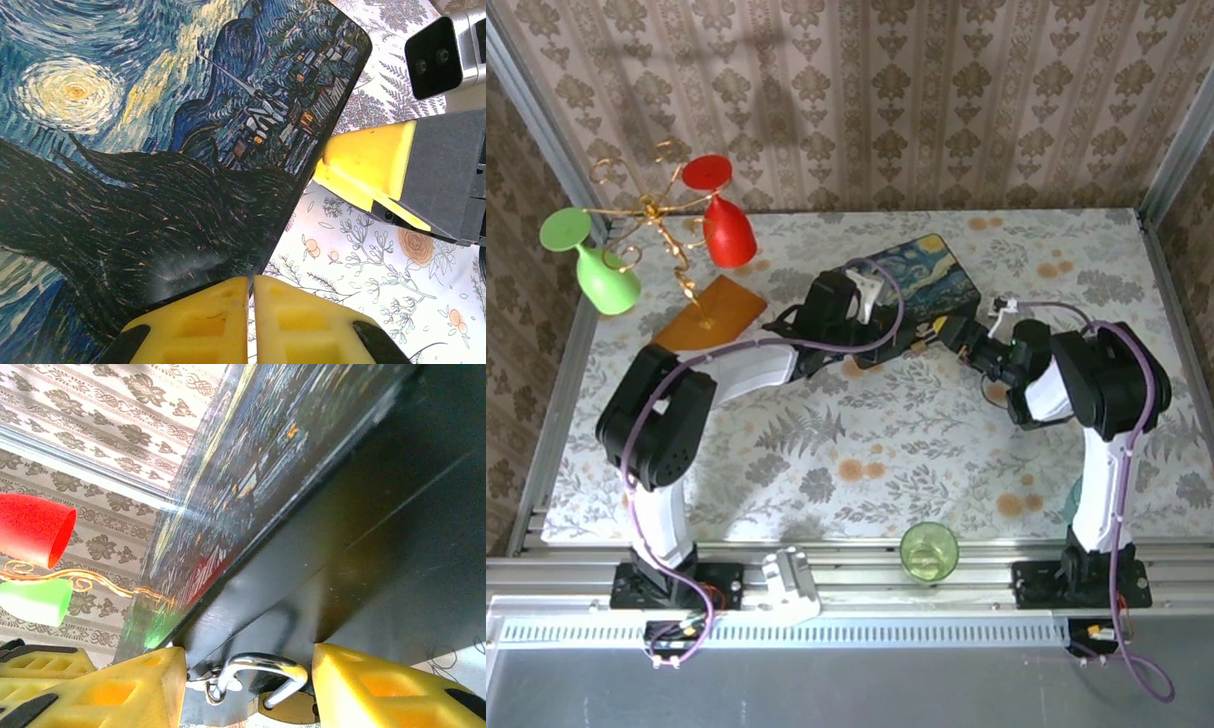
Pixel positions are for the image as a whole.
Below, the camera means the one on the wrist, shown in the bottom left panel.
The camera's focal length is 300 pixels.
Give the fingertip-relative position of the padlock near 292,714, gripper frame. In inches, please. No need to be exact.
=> Right 1 inch, down 2 inches and forward 1 inch
